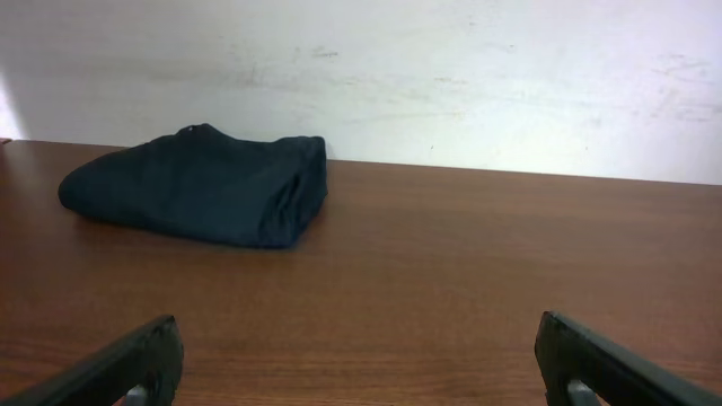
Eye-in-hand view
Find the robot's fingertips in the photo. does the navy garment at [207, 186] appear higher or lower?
Higher.

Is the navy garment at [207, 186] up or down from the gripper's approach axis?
down

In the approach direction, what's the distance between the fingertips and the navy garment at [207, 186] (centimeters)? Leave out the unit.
31.5

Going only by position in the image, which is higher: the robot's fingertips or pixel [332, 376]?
The robot's fingertips.

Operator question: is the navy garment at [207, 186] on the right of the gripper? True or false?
False.

